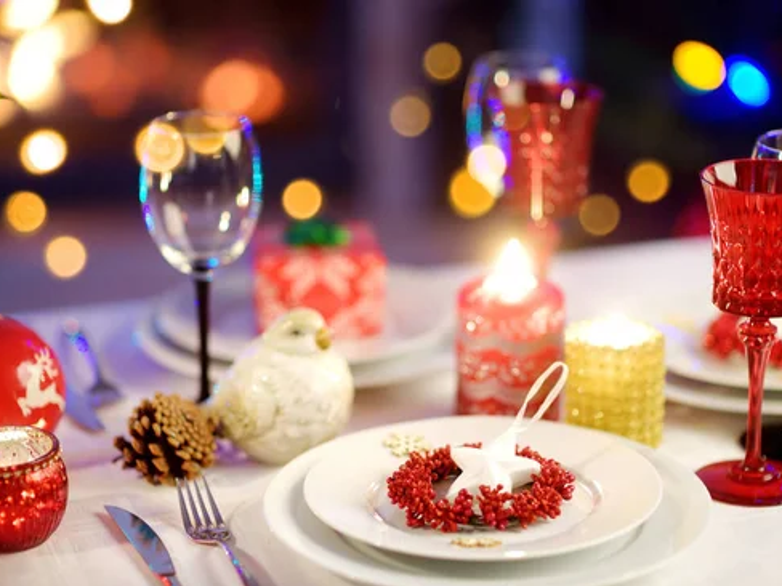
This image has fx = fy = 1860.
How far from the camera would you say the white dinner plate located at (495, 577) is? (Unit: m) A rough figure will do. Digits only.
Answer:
1.07
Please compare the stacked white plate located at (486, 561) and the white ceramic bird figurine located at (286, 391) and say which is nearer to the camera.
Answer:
stacked white plate
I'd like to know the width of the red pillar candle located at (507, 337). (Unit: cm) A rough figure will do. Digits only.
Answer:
7
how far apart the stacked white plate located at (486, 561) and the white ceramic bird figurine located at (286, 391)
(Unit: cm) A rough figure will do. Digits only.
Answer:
24
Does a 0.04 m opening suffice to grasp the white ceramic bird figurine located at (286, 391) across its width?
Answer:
Nope.
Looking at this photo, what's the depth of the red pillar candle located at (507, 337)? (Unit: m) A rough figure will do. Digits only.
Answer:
1.30
